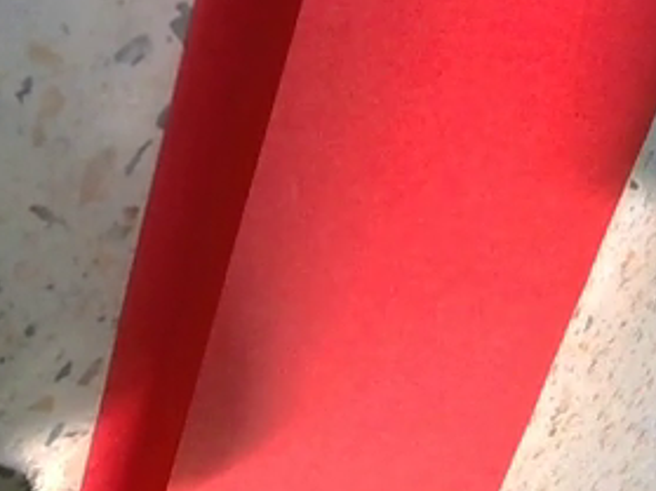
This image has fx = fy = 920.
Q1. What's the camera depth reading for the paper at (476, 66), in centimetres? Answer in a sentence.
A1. I'd say 11.1cm.

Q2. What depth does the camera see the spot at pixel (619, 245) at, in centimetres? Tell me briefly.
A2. Looks like 17.4cm.

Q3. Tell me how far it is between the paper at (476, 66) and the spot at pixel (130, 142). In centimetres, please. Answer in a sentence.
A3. That's roughly 4.9cm.

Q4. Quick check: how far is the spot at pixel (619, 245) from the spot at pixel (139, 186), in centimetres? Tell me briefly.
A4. Looks like 11.5cm.

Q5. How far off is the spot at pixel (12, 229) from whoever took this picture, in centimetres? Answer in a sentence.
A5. Its depth is about 7.3cm.

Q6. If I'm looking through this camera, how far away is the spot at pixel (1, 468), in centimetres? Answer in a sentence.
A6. The depth is 8.4cm.

